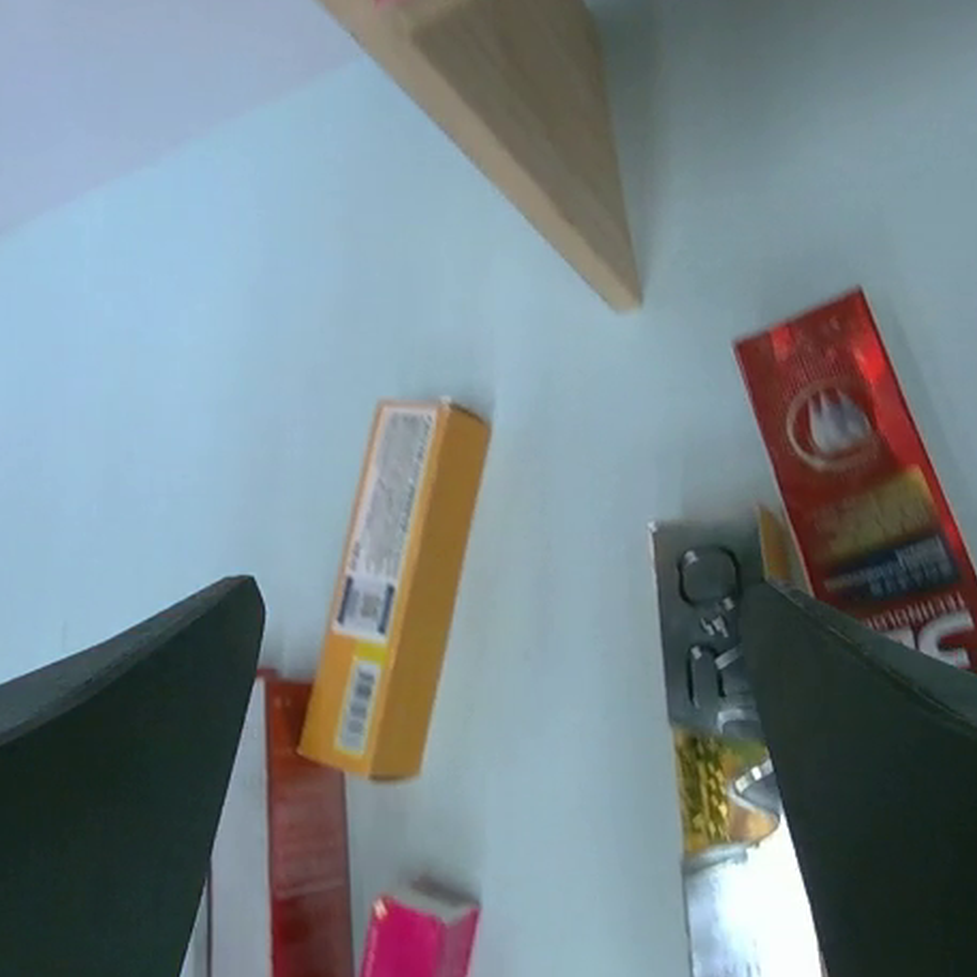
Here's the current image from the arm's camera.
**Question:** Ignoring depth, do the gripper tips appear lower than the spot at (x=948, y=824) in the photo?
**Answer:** no

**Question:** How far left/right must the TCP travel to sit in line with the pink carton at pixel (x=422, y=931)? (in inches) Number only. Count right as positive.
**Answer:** -1.4

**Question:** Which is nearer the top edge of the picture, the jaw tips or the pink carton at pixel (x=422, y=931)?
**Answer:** the jaw tips

